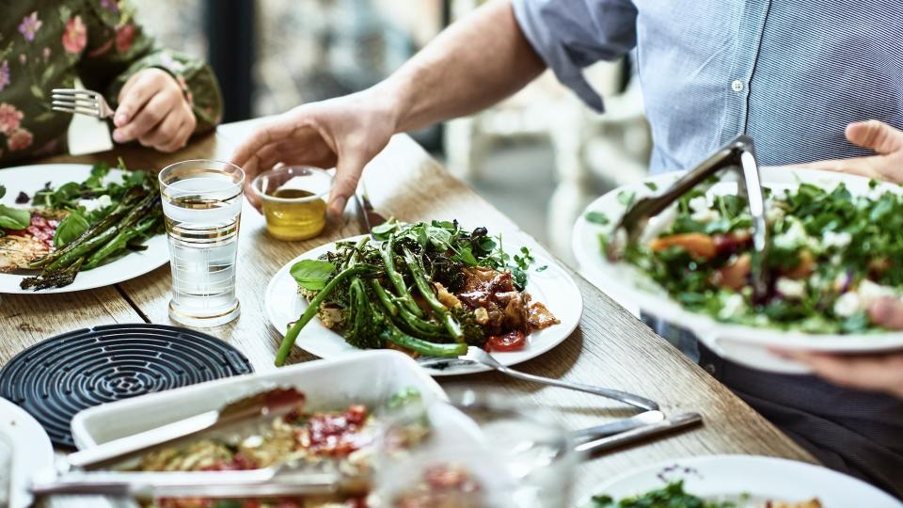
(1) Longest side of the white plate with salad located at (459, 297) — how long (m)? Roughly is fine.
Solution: 0.3
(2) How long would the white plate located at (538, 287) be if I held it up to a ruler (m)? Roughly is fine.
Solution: 0.3
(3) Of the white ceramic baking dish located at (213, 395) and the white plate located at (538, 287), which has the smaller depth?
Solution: white ceramic baking dish
